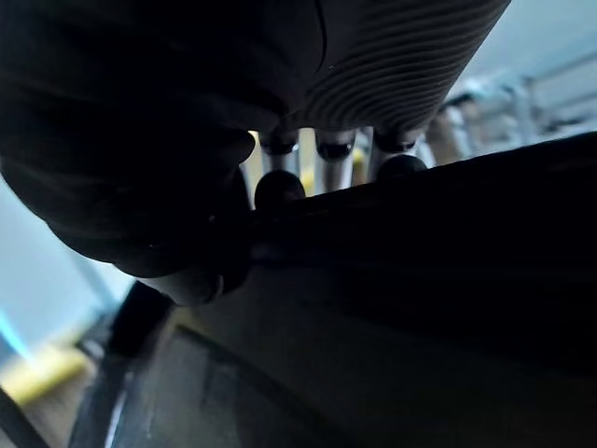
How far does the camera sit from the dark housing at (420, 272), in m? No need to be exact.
0.07 m
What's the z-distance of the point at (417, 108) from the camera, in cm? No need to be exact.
8 cm
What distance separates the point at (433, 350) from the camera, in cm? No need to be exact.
6 cm
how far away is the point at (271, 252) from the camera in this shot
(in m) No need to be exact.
0.10 m
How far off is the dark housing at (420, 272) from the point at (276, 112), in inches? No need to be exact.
2 in
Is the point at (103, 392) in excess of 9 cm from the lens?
yes
